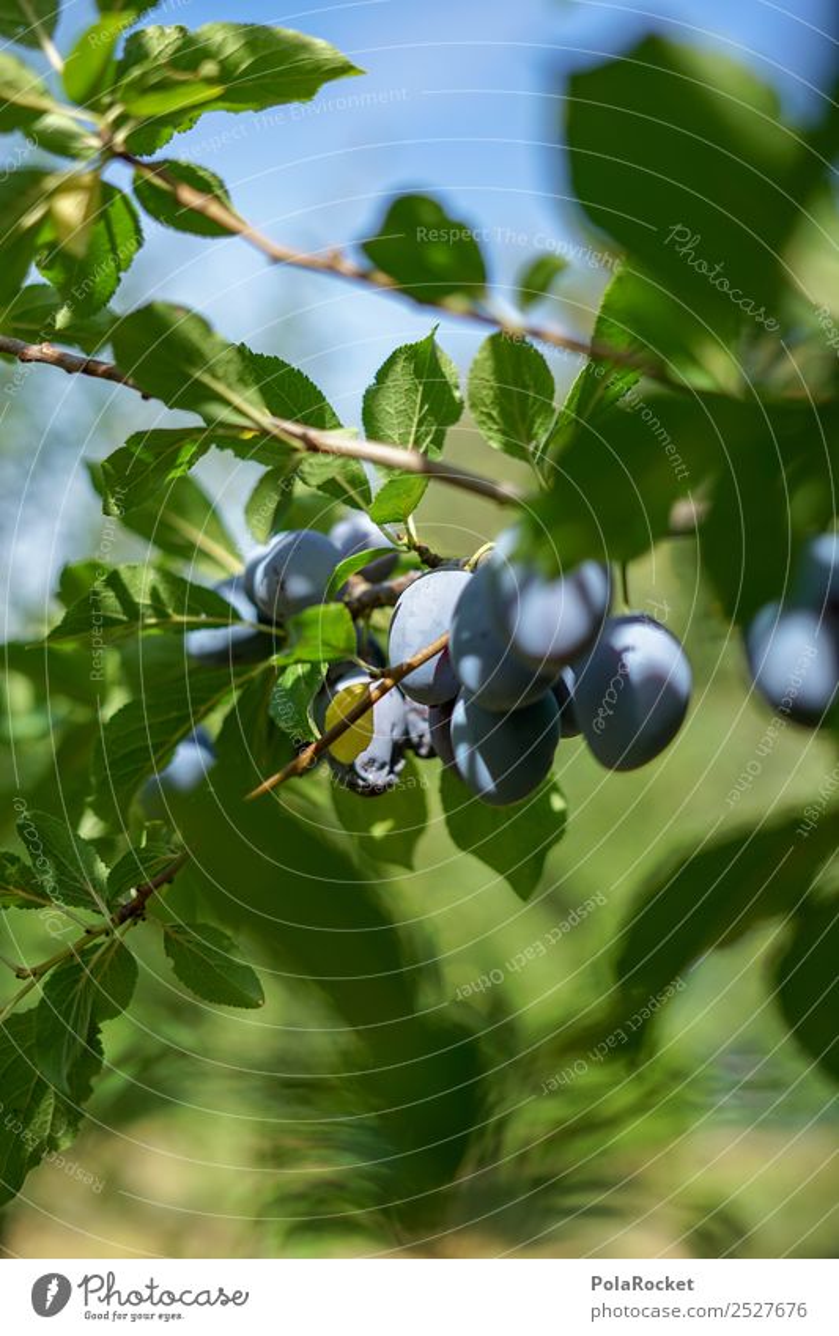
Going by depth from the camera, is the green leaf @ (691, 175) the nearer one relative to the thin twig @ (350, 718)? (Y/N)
Y
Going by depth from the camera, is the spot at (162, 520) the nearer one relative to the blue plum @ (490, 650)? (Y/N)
N
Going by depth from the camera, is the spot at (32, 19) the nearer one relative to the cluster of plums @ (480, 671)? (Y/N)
N
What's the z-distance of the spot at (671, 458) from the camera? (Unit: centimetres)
29.3 centimetres
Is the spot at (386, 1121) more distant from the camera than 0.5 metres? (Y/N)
Y
